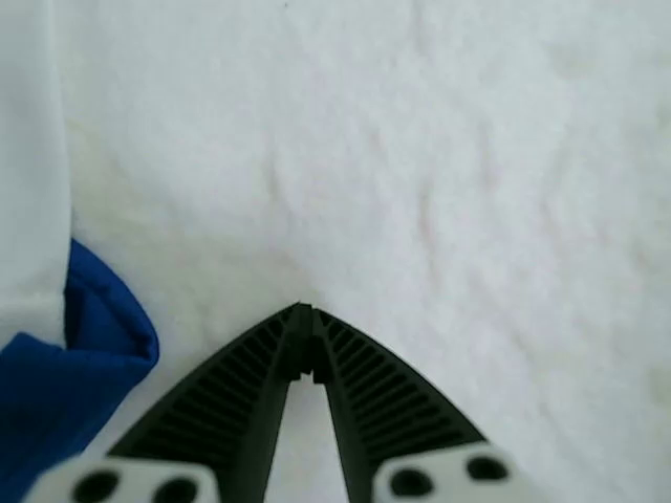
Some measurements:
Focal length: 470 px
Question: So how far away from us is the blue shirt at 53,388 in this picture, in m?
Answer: 0.109

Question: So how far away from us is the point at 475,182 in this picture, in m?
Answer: 0.118

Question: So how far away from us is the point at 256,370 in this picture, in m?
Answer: 0.101

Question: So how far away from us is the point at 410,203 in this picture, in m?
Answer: 0.119

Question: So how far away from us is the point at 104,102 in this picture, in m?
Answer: 0.117

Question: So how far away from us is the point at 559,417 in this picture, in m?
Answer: 0.125

